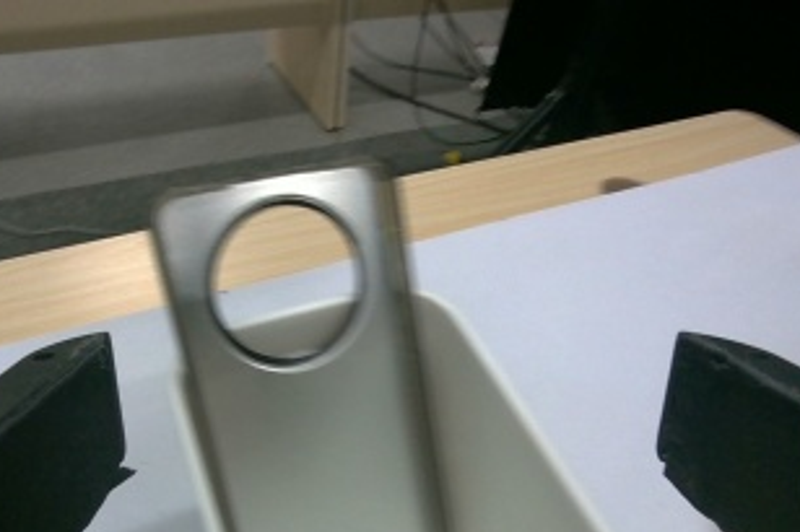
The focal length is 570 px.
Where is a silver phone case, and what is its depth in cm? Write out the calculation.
Position in the image: (312, 434)
Endpoints: (190, 423), (423, 382)
Size in pixels = √((423 − 190)² + (423 − 382)²) = 237 px
Physical size ≈ 8.1 cm
Distance = focal length × physical size / size in pixels = 570 × 8.1 / 237 = 19.5 cm
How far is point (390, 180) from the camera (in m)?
0.19
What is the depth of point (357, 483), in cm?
19.7
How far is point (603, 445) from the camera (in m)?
0.27
